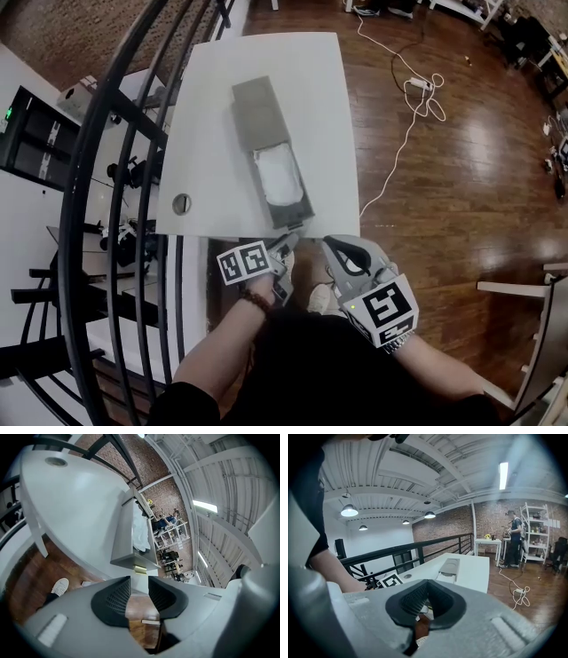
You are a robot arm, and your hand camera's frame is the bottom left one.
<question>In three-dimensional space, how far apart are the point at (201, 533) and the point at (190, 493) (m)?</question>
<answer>It's about 2.31 m.</answer>
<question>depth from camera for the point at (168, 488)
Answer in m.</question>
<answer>2.10 m or so.</answer>
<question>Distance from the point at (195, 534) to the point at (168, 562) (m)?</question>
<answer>I get 2.50 m.</answer>
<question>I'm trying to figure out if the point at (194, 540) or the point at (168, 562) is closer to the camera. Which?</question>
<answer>The point at (194, 540) is nearer.</answer>
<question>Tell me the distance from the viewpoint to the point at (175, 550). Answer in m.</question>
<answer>It's 4.08 m away.</answer>
